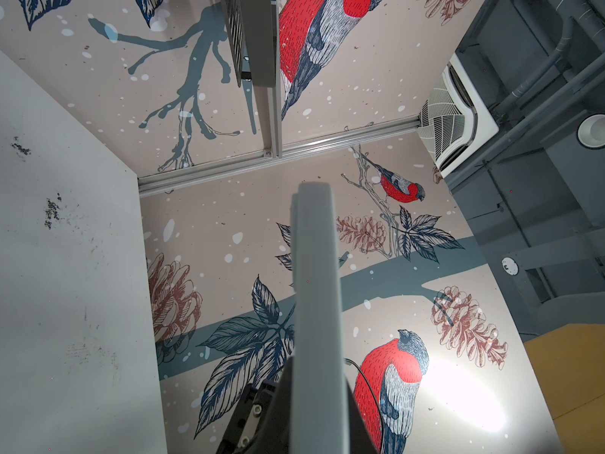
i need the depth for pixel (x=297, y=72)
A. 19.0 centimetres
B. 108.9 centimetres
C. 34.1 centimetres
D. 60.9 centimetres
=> D
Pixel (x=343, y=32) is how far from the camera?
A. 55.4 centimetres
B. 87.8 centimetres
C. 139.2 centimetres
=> A
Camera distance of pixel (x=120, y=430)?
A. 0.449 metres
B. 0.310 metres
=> A
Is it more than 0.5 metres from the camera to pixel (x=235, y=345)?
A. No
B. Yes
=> B
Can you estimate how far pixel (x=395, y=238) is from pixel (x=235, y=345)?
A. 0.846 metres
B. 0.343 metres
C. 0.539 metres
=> C
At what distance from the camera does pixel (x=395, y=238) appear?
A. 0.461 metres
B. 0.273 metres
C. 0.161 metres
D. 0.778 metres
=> D
